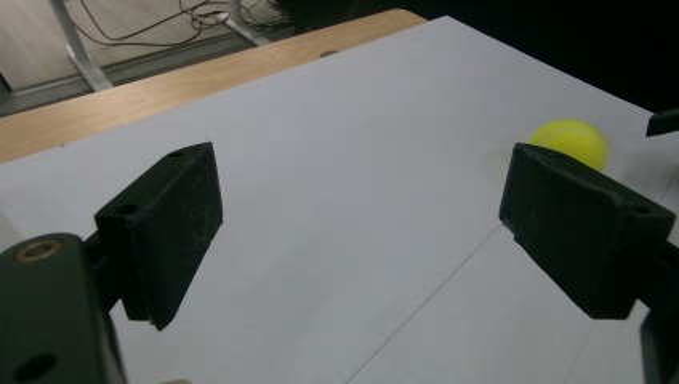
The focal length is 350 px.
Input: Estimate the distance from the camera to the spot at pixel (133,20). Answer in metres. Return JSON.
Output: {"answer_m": 1.946}
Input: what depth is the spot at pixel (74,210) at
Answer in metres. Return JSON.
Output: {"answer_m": 0.261}
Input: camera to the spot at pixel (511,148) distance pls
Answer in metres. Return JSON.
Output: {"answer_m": 0.377}
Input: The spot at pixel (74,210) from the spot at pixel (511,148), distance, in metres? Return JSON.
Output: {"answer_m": 0.410}
